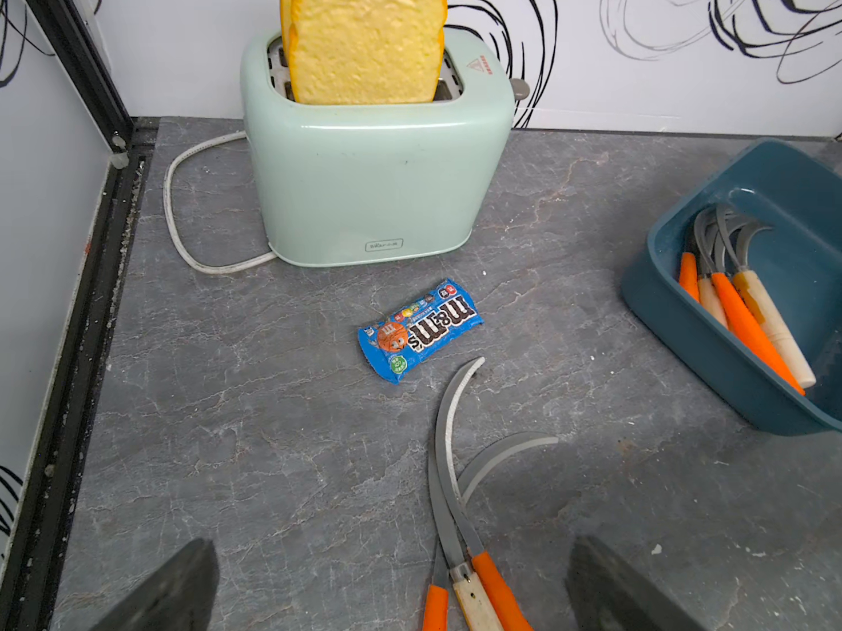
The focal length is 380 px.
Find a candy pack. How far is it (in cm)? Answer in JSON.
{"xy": [439, 318], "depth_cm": 38.6}
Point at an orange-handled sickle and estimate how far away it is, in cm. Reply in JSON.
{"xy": [744, 324], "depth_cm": 39.8}
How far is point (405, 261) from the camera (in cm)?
43.2
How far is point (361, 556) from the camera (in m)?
0.30
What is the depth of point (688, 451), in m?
0.37
